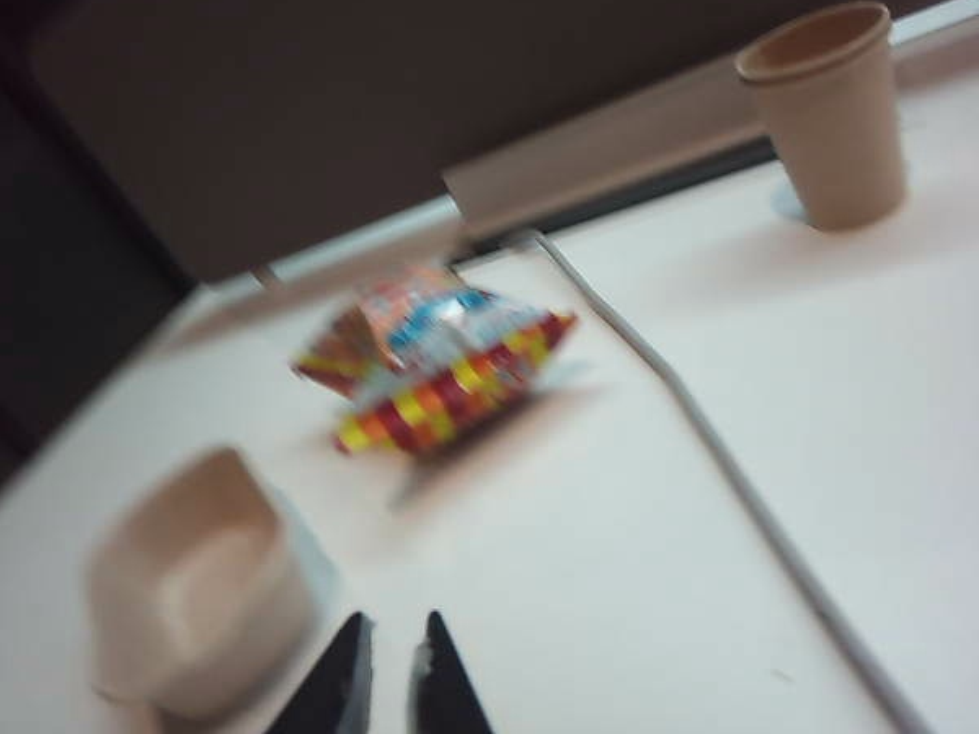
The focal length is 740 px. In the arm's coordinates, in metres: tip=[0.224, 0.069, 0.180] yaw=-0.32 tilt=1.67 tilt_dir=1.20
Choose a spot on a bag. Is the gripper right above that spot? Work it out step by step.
Bag: pixel (441, 361)
Where the gripper would land: below the image
Error right in the image ≈ -0.057 m
Error up in the image ≈ 0.282 m
Image right, in the arm's axes = (cos(yaw), sin(yaw)) = (cos(-0.32), sin(-0.32)) = (0.949, -0.315)
Image up, in the arm's axes = (-sin(yaw), cos(yaw)) = (0.315, 0.949)
Move = error right * image right + error up * image up = -0.057 * (0.949, -0.315) + 0.282 * (0.315, 0.949) = (0.035, 0.286) m
Goal = tip + move = (0.224, 0.069) + (0.035, 0.286) = (0.259, 0.355) m
Distance to move = sqrt(0.035^2 + 0.286^2) = 0.288 m
Lined up (within 0.02 m)? 0.288 >= 0.02, so no
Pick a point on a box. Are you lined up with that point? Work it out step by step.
Box: pixel (198, 578)
Where the gripper would land: below the image
Error right in the image ≈ -0.263 m
Error up in the image ≈ 0.283 m
Image right, in the arm's axes = (cos(yaw), sin(yaw)) = (cos(-0.32), sin(-0.32)) = (0.949, -0.315)
Image up, in the arm's axes = (-sin(yaw), cos(yaw)) = (0.315, 0.949)
Move = error right * image right + error up * image up = -0.263 * (0.949, -0.315) + 0.283 * (0.315, 0.949) = (-0.160, 0.351) m
Goal = tip + move = (0.224, 0.069) + (-0.160, 0.351) = (0.064, 0.420) m
Distance to move = sqrt((-0.160)^2 + 0.351^2) = 0.386 m
Lined up (within 0.02 m)? 0.386 >= 0.02, so no
